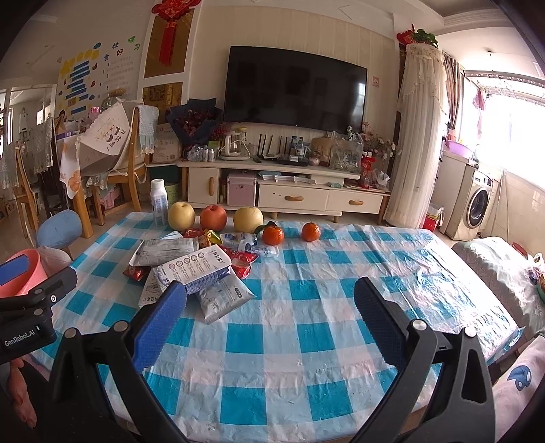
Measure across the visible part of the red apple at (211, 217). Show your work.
True span ≈ 7.3 cm
Edge pixels: (200, 214), (226, 221)
Apparent span = √((226 - 200)² + (221 - 214)²) = 27 px
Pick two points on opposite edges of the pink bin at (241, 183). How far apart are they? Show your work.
True span ≈ 21.1 cm
Edge pixels: (227, 189), (255, 189)
Apparent span = 255 - 227 = 28 px
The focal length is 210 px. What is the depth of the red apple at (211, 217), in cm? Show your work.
Depth = focal length × true span / apparent span = 210 × 7.3 / 27 = 56.8 cm
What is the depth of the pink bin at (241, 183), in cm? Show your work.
Depth = focal length × true span / apparent span = 210 × 21.1 / 28 = 158.2 cm
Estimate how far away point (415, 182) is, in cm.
145.2
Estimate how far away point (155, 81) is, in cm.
135.6
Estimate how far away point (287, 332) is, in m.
0.30
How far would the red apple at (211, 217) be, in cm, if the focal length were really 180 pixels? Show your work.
Depth = focal length × true span / apparent span = 180 × 7.3 / 27 = 48.7 cm
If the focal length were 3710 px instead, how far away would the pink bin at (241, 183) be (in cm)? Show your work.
Depth = focal length × true span / apparent span = 3710 × 21.1 / 28 = 2795.8 cm
